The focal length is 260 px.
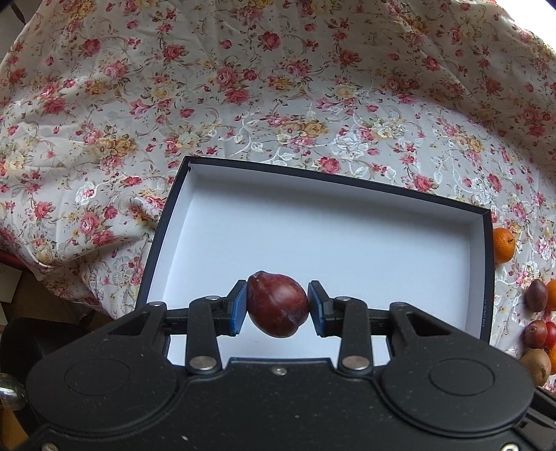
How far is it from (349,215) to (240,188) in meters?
0.115

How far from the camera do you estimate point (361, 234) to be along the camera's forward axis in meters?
0.248

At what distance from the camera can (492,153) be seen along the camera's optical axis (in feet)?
0.902

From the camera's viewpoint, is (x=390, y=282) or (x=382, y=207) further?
(x=382, y=207)

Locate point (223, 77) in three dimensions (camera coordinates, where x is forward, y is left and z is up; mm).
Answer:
(294, 75, 195)

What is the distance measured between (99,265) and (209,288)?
0.527 ft

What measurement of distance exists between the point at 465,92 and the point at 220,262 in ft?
1.343

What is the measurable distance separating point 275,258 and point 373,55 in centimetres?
31.2

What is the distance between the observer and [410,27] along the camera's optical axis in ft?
0.772

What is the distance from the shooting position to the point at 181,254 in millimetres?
256

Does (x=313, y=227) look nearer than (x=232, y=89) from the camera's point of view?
Yes

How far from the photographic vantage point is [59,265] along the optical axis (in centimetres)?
24.0

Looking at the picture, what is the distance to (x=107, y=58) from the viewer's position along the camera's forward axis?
0.700ft

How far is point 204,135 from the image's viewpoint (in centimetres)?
31.3

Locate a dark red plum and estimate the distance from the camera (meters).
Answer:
[278, 305], 0.126 meters

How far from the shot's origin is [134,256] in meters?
0.262

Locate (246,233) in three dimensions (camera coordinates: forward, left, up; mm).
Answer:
(258, 35, -8)

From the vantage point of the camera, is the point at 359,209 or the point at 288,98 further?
the point at 288,98
